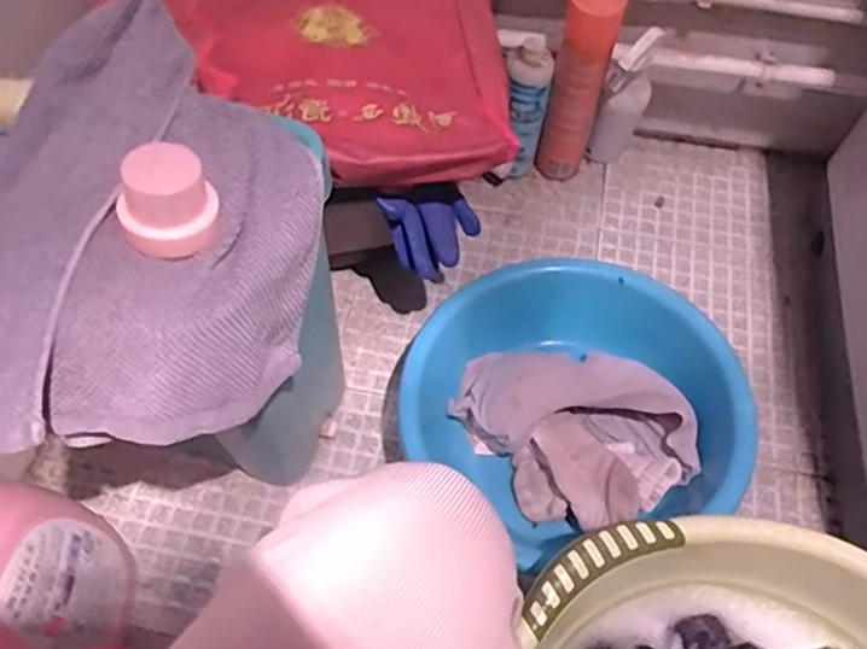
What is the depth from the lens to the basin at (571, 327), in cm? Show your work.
Edge pixels: (383, 424), (758, 424)
Actual span parallel to the image plane ≈ 40.2 cm
Span in pixels = 758 - 383 = 375 px
Focal length ≈ 720 px
Depth = focal length · actual span / span in pixels = 720 · 40.2 / 375 = 77.2 cm
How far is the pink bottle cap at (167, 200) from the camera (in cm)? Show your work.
Edge pixels: (167, 142), (167, 259)
Actual span parallel to the image plane ≈ 7.3 cm
Span in pixels = 259 - 142 = 117 px
Depth = focal length · actual span / span in pixels = 720 · 7.3 / 117 = 44.9 cm
